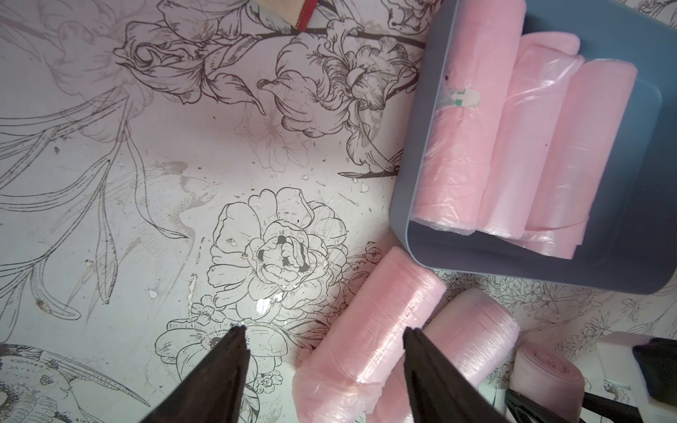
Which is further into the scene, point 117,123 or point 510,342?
It's point 510,342.
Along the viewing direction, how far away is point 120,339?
Point 120,339 sits about 0.176 m away.
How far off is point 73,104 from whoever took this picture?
About 0.146 m from the camera.
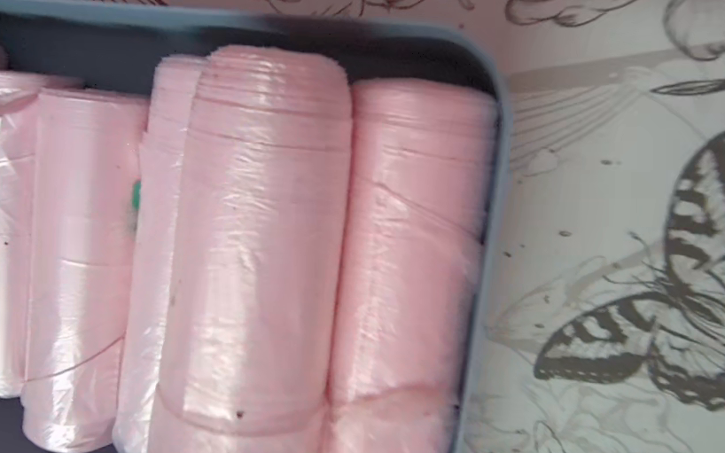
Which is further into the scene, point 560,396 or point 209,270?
It's point 560,396.
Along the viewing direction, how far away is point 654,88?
Point 654,88 sits about 0.195 m away.
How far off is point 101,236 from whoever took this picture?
About 0.208 m from the camera.
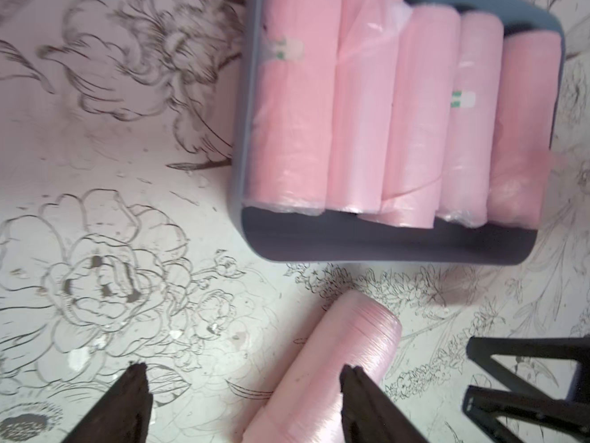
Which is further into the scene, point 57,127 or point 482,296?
It's point 482,296.
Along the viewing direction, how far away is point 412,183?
Point 412,183 sits about 0.200 m away.
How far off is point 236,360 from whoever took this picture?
About 0.207 m from the camera.
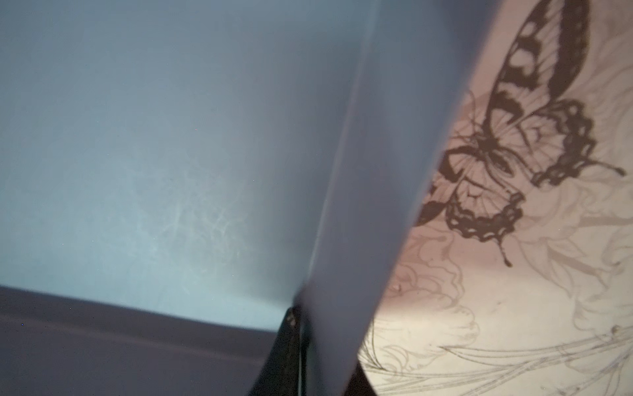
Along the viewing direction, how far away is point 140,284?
Point 140,284 sits about 0.090 m away.
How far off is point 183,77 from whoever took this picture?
About 0.062 m from the camera.
